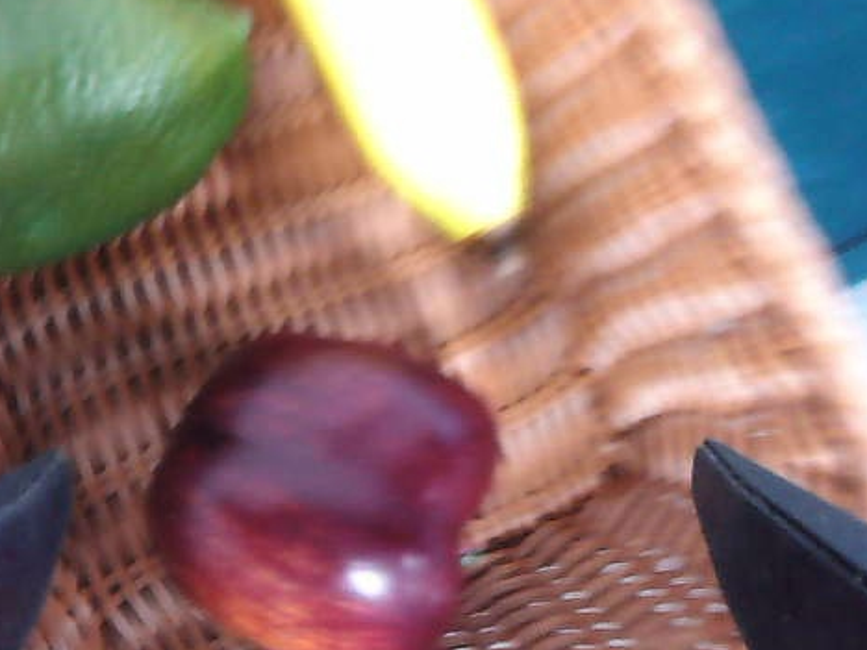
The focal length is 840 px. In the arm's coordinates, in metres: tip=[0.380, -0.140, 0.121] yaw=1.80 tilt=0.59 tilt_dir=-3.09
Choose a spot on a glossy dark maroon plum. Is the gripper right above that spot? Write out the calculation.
Glossy dark maroon plum: at (325, 471)
Where the gripper would land: (375, 468)
Offset right in the picture ~ -0.009 m
Offset up in the picture ~ -0.001 m
Picture right, in the arm's axes = (cos(yaw), sin(yaw)) = (cos(1.80), sin(1.80)) = (-0.227, 0.974)
Picture up, in the arm's axes = (-sin(yaw), cos(yaw)) = (-0.974, -0.227)
Move = offset right * picture right + offset up * picture up = -0.009 * (-0.227, 0.974) + (-0.001) * (-0.974, -0.227) = (0.003, -0.009) m
Target = tip + move = (0.380, -0.140) + (0.003, -0.009) = (0.383, -0.149) m
Distance to move = sqrt(0.003**2 + (-0.009)**2) = 0.009 m
Lined up (within 0.02 m)? 0.009 < 0.02, so yes
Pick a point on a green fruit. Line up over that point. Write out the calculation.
Green fruit: at (36, 108)
Where the gripper would land: (375, 468)
Offset right in the picture ~ -0.061 m
Offset up in the picture ~ 0.064 m
Picture right, in the arm's axes = (cos(yaw), sin(yaw)) = (cos(1.80), sin(1.80)) = (-0.227, 0.974)
Picture up, in the arm's axes = (-sin(yaw), cos(yaw)) = (-0.974, -0.227)
Move = offset right * picture right + offset up * picture up = -0.061 * (-0.227, 0.974) + 0.064 * (-0.974, -0.227) = (-0.048, -0.074) m
Target = tip + move = (0.380, -0.140) + (-0.048, -0.074) = (0.332, -0.214) m
Distance to move = sqrt((-0.048)**2 + (-0.074)**2) = 0.088 m
Lined up before the move (within 0.02 m)? 0.088 >= 0.02, so no
